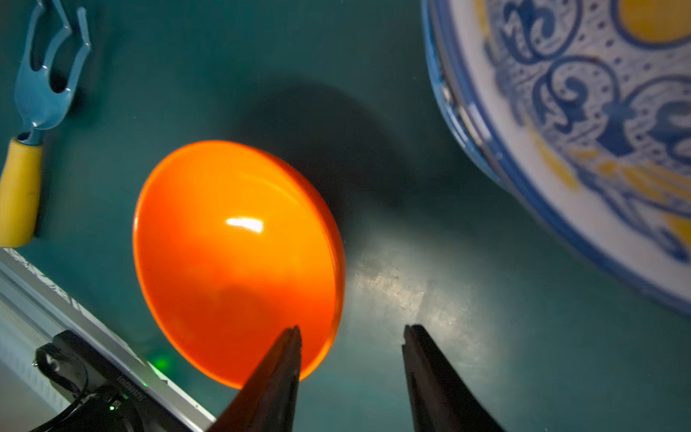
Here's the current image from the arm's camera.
The spot at (368, 50) closer than the spot at (286, 365)? Reply YES or NO.
NO.
So how far away from us is the glossy orange bowl at (230, 255) in this picture? Report lengths in centimetres.
15.1
From the camera, how far is the spot at (589, 289)? Report lengths in centimetres.
12.8
How far does the spot at (152, 261) lie from the point of view of this shot? Report lengths in centimetres.
13.5
Is the spot at (77, 126) at a shallower depth than the spot at (339, 133)? Reply YES or NO.
NO.
i need the depth for the spot at (488, 283)
Report lengths in centimetres.
14.0
